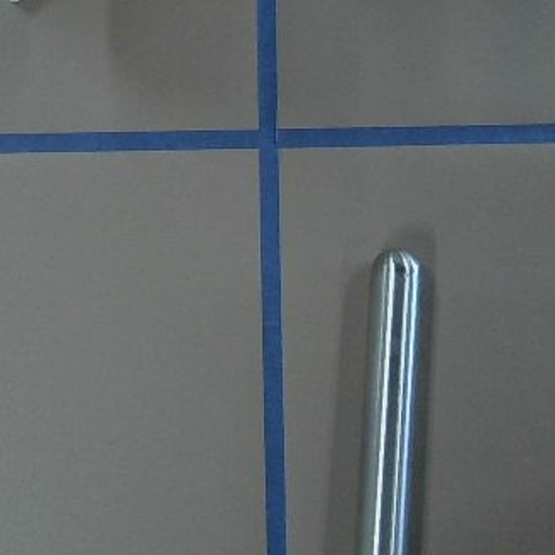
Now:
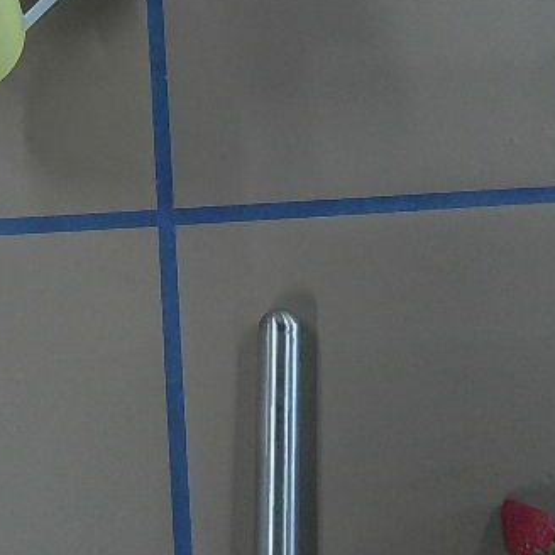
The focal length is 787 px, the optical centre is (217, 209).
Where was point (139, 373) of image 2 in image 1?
[233, 312]
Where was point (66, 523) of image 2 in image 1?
[147, 473]
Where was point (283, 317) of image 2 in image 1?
[402, 257]
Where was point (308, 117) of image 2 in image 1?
[437, 29]
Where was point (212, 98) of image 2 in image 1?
[326, 2]
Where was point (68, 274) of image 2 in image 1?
[155, 199]
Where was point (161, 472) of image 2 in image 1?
[254, 423]
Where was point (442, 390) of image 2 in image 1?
out of view
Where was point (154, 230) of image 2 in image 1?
[255, 153]
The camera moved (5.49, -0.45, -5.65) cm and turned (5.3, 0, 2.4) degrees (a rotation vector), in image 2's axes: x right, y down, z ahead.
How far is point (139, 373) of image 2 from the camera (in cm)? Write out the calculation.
In image 1: (233, 312)
Lens distortion: small
Without the rotation = (233, 312) rotated by (-5.3, 0, -2.4) degrees = (239, 386)
Disparity in x = 239 - 139 = 100 px
Pixels from centre = 239 - 217 = 22 px
Depth = (focal length * move right - pixels from centre * move ahead) / disparity = (787 * 5.49 - 22 * (-5.65)) / 100 = (4320.63 - (-124.3)) / 100 = 4444.93 / 100 = 44.4 cm
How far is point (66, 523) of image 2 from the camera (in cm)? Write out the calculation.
In image 1: (147, 473)
Lens distortion: small
Without the rotation = (147, 473) rotated by (-5.3, 0, -2.4) degrees = (158, 560)
Disparity in x = 158 - 66 = 92 px
Pixels from centre = 158 - 217 = -59 px
Depth = (focal length * move right - pixels from centre * move ahead) / disparity = (787 * 5.49 - (-59) * (-5.65)) / 92 = (4320.63 - 333.35) / 92 = 3987.28 / 92 = 43.3 cm
